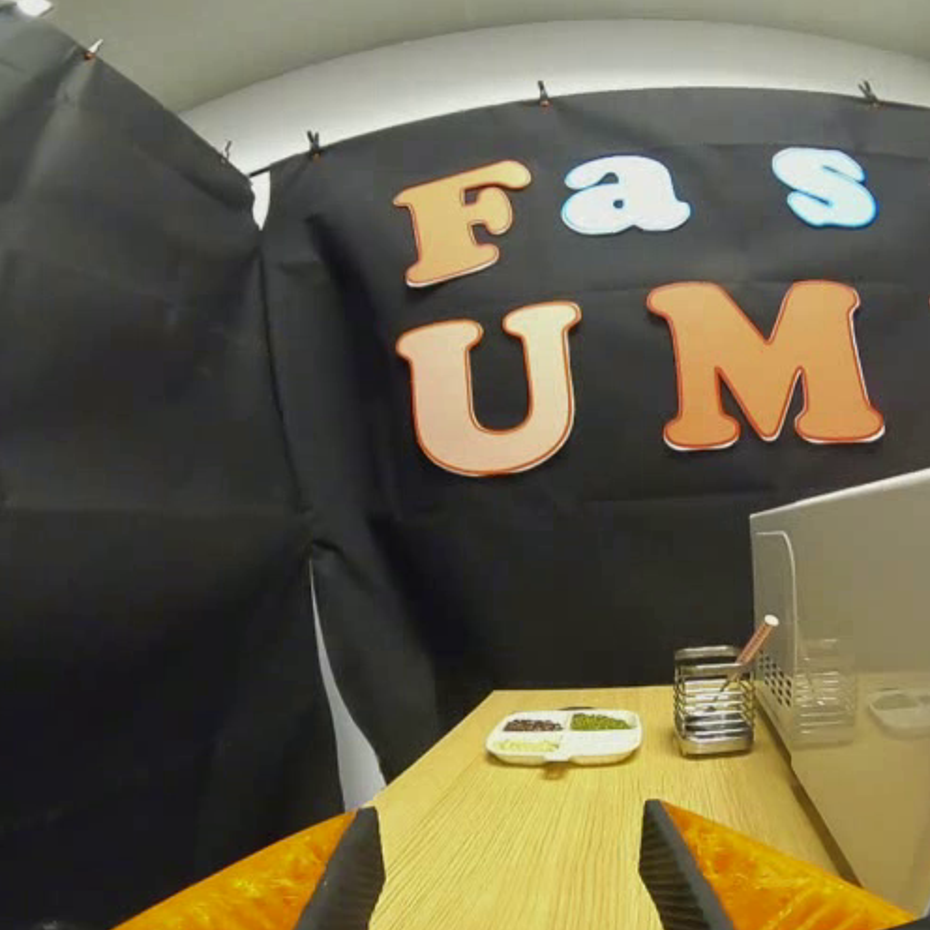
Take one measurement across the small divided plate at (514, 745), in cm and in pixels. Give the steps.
Real size ≈ 16.2 cm
Opposite edges: (488, 736), (640, 736)
Apparent size = 640 − 488 = 152 px
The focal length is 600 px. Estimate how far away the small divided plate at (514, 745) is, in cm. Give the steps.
Distance = focal length × real size ÷ apparent size = 600 × 16.2 ÷ 152 = 63.9 cm
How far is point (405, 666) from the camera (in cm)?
107.3
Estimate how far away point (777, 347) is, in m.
0.82
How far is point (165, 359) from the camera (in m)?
0.77
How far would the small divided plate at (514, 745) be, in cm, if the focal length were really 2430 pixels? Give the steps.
Distance = focal length × real size ÷ apparent size = 2430 × 16.2 ÷ 152 = 259.0 cm
